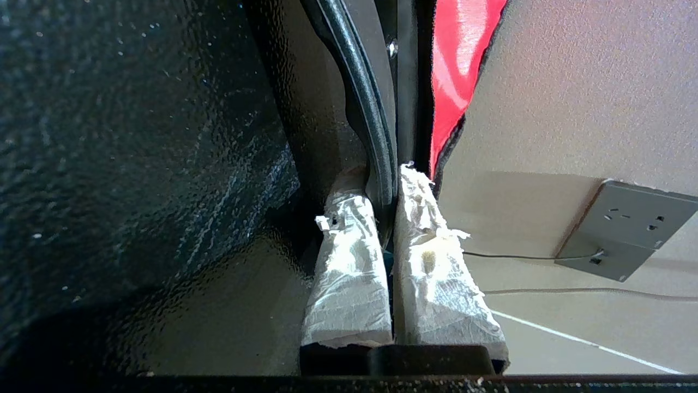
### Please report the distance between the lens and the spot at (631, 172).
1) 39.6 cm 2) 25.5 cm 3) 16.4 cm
1

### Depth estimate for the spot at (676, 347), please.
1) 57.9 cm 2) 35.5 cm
1

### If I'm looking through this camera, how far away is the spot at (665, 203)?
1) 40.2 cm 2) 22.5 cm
1

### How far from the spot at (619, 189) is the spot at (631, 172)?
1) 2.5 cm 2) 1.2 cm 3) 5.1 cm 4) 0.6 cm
1

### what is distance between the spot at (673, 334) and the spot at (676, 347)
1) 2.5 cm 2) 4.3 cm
2

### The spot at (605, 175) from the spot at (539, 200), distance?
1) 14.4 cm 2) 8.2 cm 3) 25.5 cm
2

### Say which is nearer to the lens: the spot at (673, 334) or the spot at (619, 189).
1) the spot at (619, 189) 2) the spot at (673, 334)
1

